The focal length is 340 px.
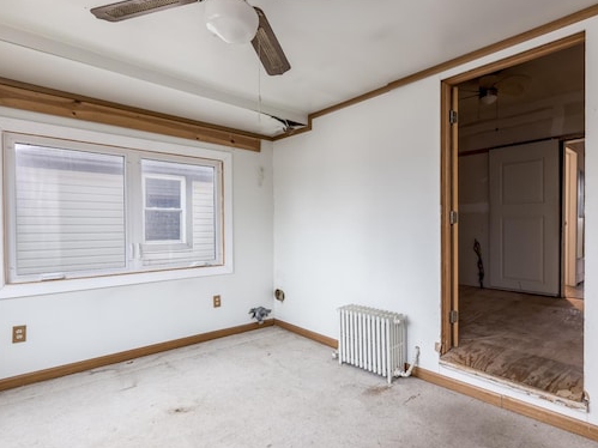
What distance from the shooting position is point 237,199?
13.0 feet

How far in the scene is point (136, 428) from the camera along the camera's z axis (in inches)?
82.2

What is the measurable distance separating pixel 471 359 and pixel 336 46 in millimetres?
2370

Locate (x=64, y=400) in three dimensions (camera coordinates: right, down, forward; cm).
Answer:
(-164, 125, 248)

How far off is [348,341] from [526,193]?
3241 millimetres

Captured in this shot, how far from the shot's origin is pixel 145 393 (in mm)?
2528

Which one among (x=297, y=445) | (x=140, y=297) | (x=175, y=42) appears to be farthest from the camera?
(x=140, y=297)

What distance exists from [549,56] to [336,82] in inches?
70.8

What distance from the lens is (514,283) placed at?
4404 millimetres

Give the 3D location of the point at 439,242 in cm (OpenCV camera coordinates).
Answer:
(105, 14, 246)

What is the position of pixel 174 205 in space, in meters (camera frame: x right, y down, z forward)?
(-1.27, -0.19, 3.58)

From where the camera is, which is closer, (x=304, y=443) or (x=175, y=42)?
(x=304, y=443)

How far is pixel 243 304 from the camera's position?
3.94 m

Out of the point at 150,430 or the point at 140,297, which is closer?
the point at 150,430

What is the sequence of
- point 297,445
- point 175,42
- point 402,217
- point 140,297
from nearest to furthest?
point 297,445, point 175,42, point 402,217, point 140,297

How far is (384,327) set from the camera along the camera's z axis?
2564 millimetres

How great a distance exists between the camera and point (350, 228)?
10.5 ft

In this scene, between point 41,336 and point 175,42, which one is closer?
point 175,42

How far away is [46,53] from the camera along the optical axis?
2.25 m

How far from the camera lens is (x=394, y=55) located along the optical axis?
2347 millimetres

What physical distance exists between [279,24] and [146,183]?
210cm

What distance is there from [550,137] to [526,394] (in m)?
3.38

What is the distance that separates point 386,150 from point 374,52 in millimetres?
808
